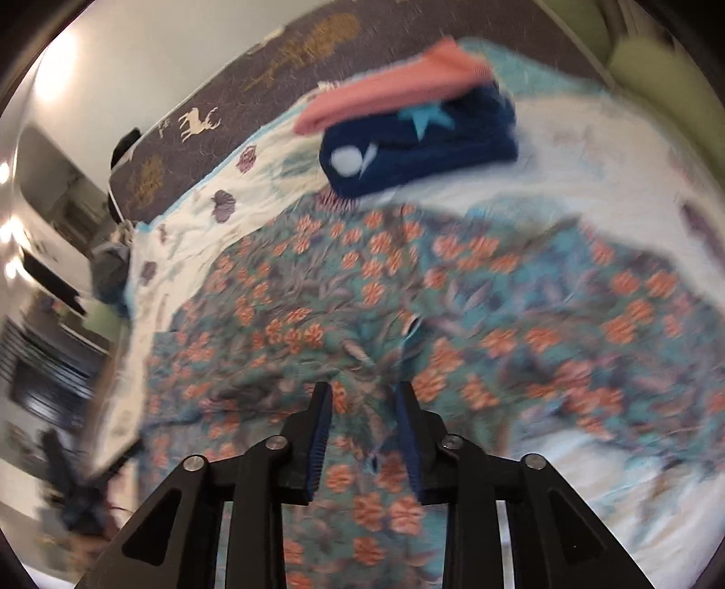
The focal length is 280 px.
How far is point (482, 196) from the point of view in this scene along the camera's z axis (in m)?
0.20

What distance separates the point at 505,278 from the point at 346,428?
0.12 metres

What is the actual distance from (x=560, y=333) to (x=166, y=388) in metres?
0.39

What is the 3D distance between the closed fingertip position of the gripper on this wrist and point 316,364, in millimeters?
64

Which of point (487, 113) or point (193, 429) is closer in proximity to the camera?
point (487, 113)

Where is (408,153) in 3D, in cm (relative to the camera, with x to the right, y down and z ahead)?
(4.0, -15.0, 22.1)

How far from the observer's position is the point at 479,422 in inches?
4.40

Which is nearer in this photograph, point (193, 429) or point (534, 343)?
point (534, 343)

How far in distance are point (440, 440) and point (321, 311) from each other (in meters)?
0.15

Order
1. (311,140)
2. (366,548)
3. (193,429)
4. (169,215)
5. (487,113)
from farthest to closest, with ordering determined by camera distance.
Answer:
(169,215), (311,140), (193,429), (487,113), (366,548)

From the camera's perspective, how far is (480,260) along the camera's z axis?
0.16 metres

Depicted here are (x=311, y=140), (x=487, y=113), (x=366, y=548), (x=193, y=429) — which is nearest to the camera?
(x=366, y=548)

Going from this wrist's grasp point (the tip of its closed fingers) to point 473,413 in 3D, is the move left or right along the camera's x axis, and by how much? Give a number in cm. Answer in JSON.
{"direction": "right", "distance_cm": 4.9}

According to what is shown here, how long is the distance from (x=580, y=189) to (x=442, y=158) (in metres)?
0.13

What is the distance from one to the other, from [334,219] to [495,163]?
165mm

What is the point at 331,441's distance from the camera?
15.0 cm

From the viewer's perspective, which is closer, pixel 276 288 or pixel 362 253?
pixel 362 253

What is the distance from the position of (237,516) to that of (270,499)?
0.033 feet

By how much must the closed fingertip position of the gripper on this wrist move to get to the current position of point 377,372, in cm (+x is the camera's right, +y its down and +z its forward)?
(0.6, -0.6, 2.7)

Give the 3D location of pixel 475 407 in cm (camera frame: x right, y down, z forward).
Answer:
(5.1, 4.1, 11.8)

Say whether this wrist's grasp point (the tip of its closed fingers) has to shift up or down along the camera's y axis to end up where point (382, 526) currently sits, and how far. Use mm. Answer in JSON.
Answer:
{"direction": "down", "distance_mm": 65}

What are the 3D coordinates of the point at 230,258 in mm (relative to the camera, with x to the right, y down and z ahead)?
(-177, -79, 333)

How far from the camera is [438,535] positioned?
3.73 inches

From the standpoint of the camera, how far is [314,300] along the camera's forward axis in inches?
8.55

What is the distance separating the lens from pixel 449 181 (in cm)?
22.3

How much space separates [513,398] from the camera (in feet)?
0.35

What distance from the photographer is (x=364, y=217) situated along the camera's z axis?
0.767 feet
